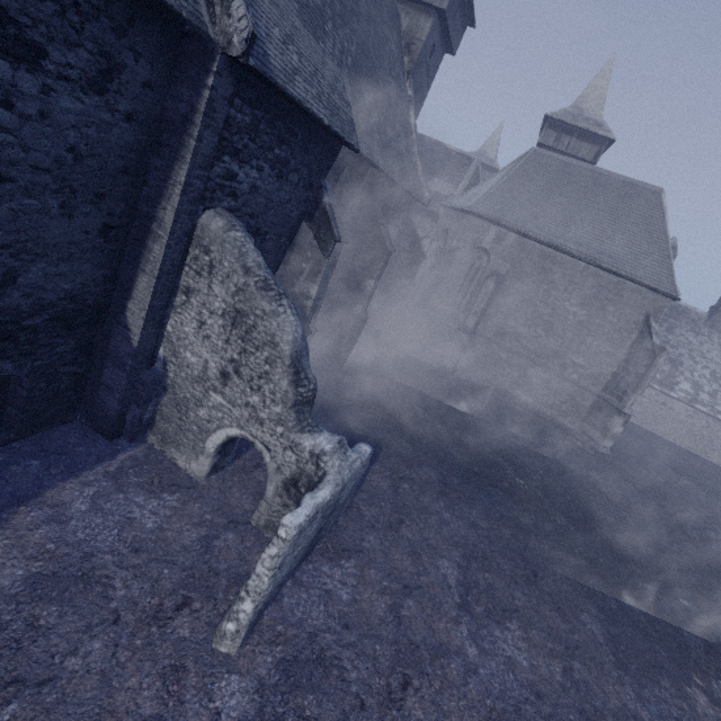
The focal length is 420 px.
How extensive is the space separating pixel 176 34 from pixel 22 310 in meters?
4.50

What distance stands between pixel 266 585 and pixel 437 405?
464 inches

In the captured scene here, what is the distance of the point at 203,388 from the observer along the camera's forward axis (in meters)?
7.77

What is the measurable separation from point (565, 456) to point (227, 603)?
49.5 feet

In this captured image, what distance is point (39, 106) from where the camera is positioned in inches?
195

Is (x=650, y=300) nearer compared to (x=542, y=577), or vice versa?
(x=542, y=577)

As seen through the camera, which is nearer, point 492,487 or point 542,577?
point 542,577

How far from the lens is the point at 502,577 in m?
9.07

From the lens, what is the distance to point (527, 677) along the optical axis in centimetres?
713

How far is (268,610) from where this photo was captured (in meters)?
6.43

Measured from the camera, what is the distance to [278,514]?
7.47m

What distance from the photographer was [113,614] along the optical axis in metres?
5.60

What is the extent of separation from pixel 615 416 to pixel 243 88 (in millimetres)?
18572

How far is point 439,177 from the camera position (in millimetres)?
26984

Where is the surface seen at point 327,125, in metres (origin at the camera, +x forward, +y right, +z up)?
(8.37, -0.67, 4.83)

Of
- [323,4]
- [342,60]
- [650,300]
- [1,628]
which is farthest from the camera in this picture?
[650,300]

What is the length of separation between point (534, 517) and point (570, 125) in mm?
24190

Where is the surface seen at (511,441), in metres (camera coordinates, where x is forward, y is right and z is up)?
(16.38, 5.97, -3.13)

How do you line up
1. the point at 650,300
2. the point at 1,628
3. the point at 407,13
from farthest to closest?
the point at 650,300 > the point at 407,13 > the point at 1,628

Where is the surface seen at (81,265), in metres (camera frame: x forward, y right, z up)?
(6.60, -4.28, 1.48)

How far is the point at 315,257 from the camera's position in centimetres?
1043

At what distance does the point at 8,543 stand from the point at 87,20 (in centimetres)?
663

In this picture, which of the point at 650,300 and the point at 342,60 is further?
the point at 650,300
